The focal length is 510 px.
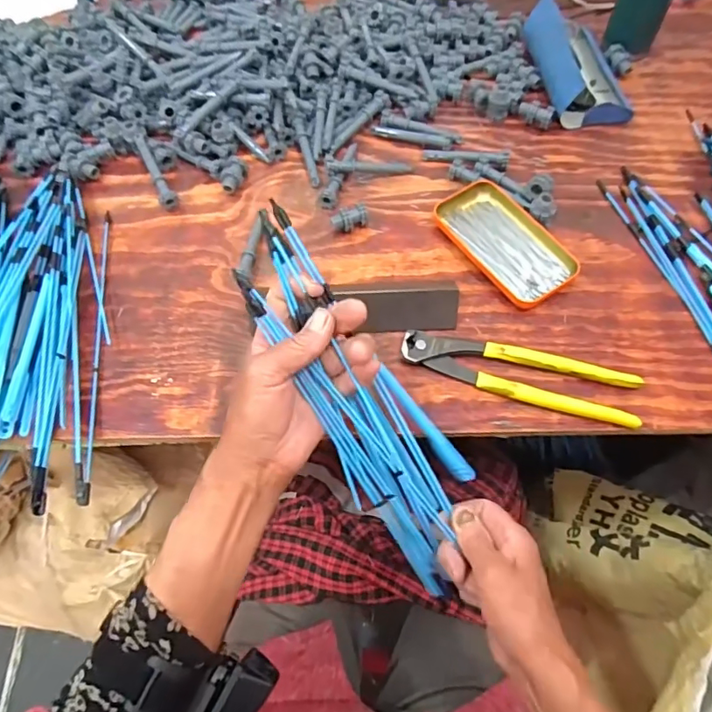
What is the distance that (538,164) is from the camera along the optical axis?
0.573 m

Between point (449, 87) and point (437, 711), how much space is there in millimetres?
686

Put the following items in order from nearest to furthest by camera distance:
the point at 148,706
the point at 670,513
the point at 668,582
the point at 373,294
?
the point at 148,706
the point at 373,294
the point at 668,582
the point at 670,513

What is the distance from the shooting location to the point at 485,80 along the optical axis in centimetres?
62.8

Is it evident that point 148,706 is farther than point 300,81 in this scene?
No

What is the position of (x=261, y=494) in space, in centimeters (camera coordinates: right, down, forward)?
(-6.4, 9.4, 35.0)

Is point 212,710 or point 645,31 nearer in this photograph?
point 212,710

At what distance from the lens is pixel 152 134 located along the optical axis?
615mm

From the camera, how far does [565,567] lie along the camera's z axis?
0.735 meters

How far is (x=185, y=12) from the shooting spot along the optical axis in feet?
2.397

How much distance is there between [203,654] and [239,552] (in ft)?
0.218

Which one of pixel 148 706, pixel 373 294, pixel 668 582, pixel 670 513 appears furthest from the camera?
pixel 670 513

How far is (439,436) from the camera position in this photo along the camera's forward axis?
16.36 inches

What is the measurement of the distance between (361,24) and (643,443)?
3.342 ft

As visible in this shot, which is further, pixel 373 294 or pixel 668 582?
pixel 668 582

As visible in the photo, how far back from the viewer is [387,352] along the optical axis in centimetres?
47.2

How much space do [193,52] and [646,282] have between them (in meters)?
0.593

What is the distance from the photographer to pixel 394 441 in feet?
1.325

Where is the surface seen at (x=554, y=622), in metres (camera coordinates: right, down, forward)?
(0.136, 0.182, 0.349)

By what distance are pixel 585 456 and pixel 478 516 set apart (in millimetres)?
644

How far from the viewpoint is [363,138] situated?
1.945ft

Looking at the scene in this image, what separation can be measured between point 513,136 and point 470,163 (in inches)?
3.78

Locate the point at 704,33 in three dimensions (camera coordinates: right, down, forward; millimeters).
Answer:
(478, -442, 692)
